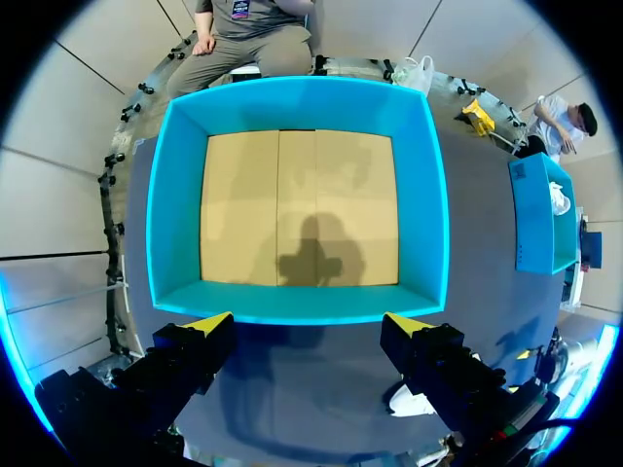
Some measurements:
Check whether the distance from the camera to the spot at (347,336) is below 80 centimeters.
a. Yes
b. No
a
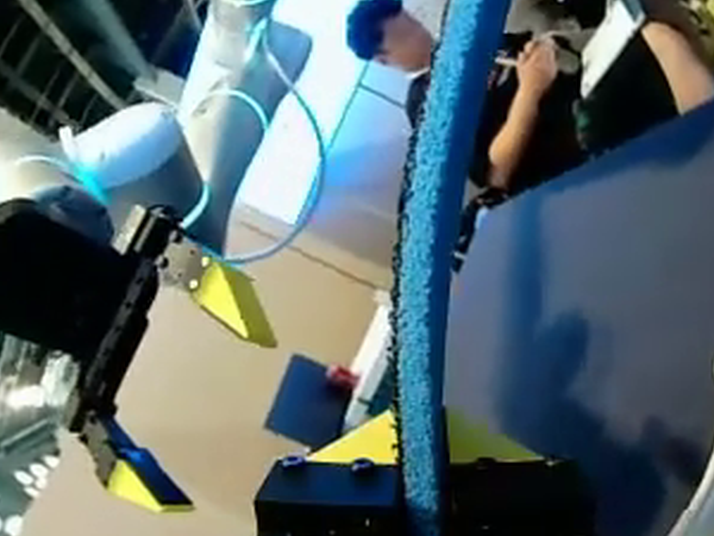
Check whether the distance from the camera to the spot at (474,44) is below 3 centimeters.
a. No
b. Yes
a
